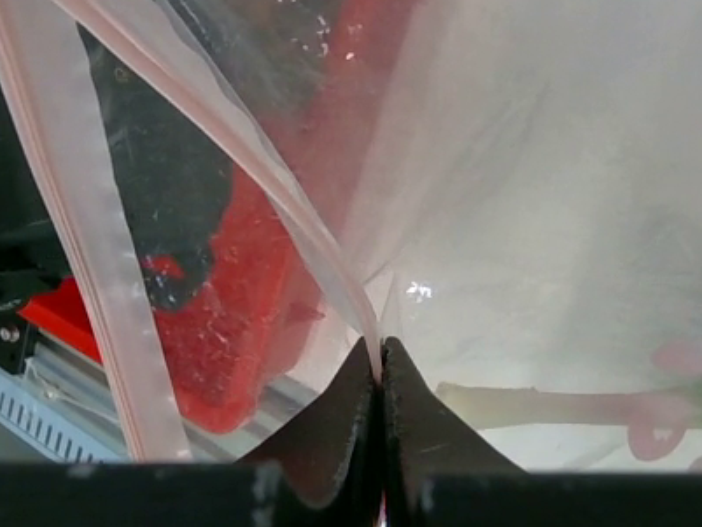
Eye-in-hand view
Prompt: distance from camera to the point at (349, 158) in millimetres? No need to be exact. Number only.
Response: 358

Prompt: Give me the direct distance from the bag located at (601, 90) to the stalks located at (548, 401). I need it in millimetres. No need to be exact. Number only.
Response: 169

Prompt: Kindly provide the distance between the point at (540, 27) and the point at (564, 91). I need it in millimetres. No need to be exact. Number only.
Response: 34

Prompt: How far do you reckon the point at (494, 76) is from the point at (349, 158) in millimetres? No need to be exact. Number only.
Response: 86

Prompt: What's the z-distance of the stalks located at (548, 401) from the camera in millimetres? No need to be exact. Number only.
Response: 373

